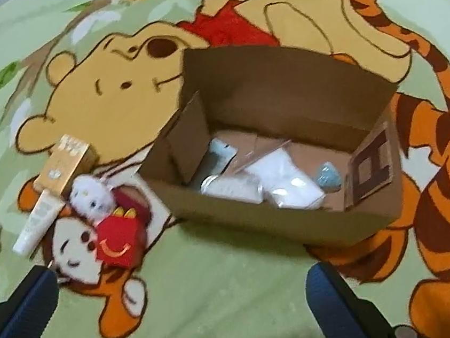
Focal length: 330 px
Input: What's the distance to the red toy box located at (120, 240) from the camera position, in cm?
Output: 38.0
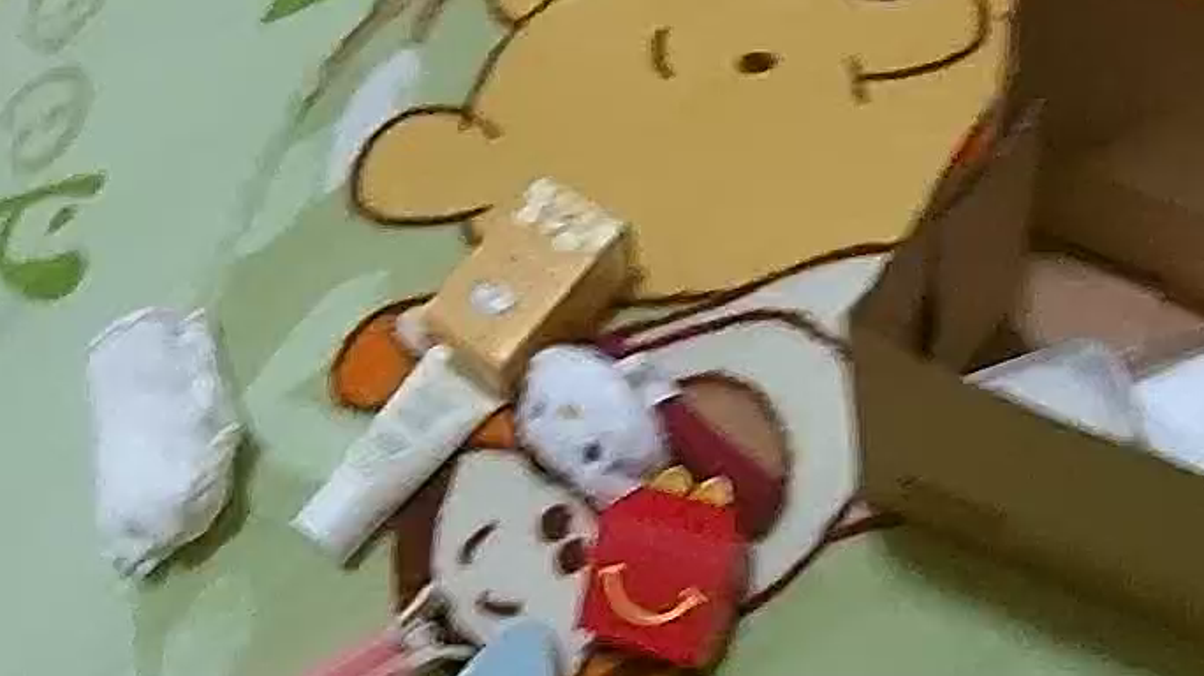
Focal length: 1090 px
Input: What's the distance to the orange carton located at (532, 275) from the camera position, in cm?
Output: 43.7
